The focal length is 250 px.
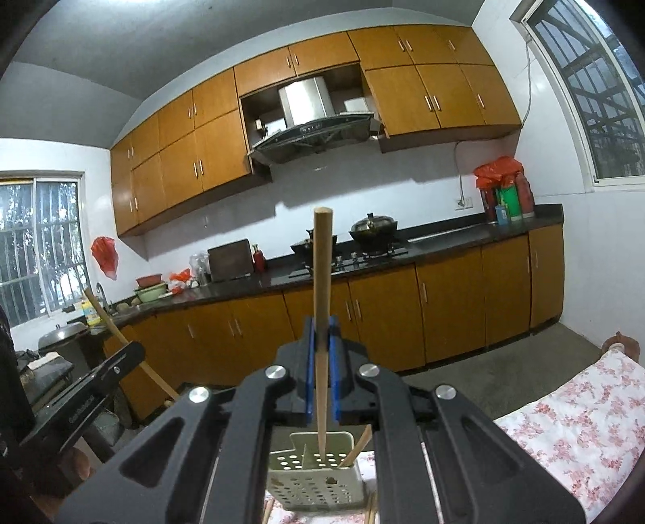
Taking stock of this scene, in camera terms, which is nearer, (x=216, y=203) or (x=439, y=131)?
(x=439, y=131)

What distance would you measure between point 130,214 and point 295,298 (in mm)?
1778

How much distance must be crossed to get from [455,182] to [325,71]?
1289 mm

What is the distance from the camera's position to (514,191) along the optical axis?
137.1 cm

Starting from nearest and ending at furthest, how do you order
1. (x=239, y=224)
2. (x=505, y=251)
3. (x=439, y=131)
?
(x=505, y=251)
(x=439, y=131)
(x=239, y=224)

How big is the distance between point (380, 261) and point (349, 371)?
130.2cm

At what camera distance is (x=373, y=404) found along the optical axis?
0.068 m

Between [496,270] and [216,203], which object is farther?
[216,203]

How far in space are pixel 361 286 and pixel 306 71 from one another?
4.962ft

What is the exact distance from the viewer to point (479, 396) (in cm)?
97.6

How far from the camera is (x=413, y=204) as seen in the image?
1.763 metres

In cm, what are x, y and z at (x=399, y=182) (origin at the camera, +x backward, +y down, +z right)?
(-175.7, -61.4, 59.8)

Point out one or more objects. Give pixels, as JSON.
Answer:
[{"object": "pink floral cloth", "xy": [564, 423]}, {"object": "holder", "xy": [298, 487]}]

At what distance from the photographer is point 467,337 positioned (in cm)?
130.1

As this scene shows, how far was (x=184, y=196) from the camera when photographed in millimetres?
1647

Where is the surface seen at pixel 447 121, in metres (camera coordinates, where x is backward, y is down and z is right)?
(-1.284, -0.933, 0.836)

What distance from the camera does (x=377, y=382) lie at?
0.073 meters

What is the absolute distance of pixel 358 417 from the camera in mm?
66
